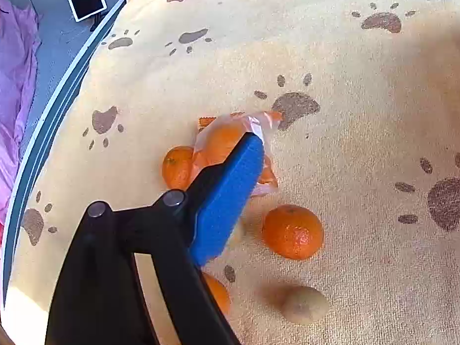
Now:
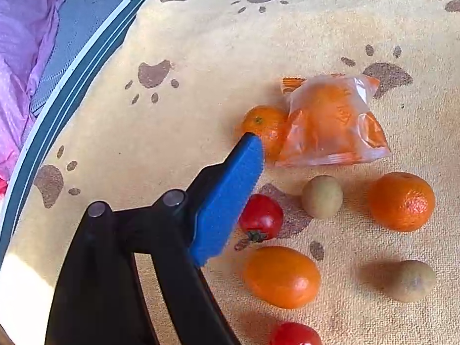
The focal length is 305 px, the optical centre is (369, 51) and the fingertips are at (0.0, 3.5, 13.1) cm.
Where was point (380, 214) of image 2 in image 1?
[271, 244]
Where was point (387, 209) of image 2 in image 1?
[274, 240]
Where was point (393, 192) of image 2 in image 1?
[276, 225]
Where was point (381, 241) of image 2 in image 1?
[282, 266]
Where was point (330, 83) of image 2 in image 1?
[227, 123]
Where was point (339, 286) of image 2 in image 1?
[248, 306]
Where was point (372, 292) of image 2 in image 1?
[276, 312]
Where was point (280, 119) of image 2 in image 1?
[189, 159]
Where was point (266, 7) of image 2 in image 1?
[193, 46]
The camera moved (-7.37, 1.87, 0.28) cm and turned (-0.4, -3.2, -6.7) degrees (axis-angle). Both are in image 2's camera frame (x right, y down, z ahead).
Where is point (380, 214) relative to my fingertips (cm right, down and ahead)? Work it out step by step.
Same point in image 1: (271, 244)
Lens distortion: too large to triangulate
Estimated depth ≈ 15.9 cm
Right of the camera ≈ 0.6 cm
Down from the camera ≈ 9.5 cm
Offset = (right, down, depth) − fingertips = (0.6, 9.5, 15.9) − (0.0, 3.5, 13.1) = (0.6, 6.0, 2.8) cm
Between the fingers? no
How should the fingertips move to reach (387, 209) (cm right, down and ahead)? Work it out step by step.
Same point in image 1: (274, 240)
Lens distortion: too large to triangulate
Estimated depth ≈ 15.7 cm
Right of the camera ≈ 1.0 cm
Down from the camera ≈ 9.0 cm
Offset = (right, down, depth) − fingertips = (1.0, 9.0, 15.7) − (0.0, 3.5, 13.1) = (1.0, 5.5, 2.6) cm
Between the fingers? no
